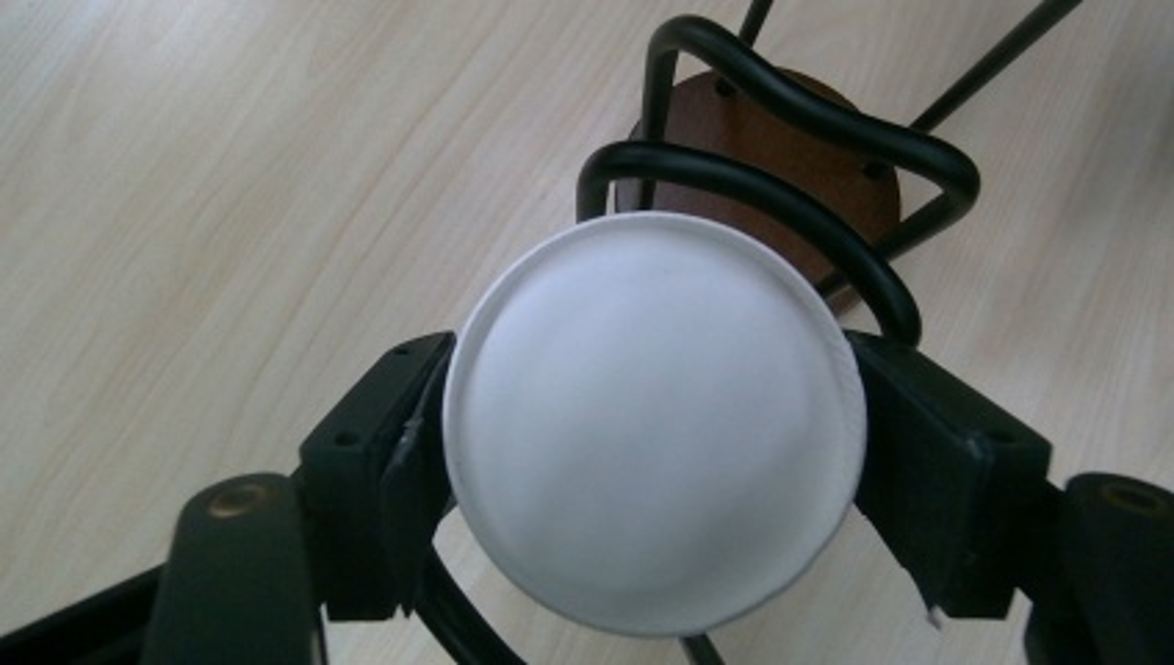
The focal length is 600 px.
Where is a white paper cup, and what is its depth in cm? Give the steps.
Location: (654, 397)
Opposite edges: (505, 276), (800, 572)
Size in the image = √((800 − 505)² + (572 − 276)²) = 418 px
Real size ≈ 5.1 cm
Distance from the camera = focal length × real size ÷ size in the image = 600 × 5.1 ÷ 418 = 7.3 cm
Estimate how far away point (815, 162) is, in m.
0.226
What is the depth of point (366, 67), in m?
0.244
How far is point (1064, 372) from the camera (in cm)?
22.4
